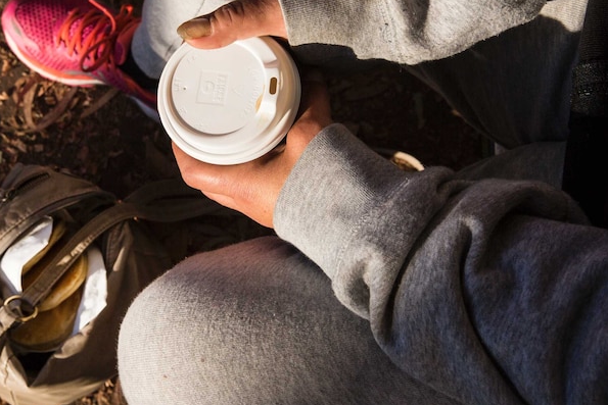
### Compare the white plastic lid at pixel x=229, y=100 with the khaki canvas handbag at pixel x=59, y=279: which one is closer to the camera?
white plastic lid

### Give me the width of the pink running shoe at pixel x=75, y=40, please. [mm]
82

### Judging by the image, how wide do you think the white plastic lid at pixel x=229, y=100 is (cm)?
9.8

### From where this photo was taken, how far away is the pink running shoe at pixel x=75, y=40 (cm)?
77.7

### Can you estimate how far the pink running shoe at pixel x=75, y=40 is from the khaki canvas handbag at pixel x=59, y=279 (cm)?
22.2

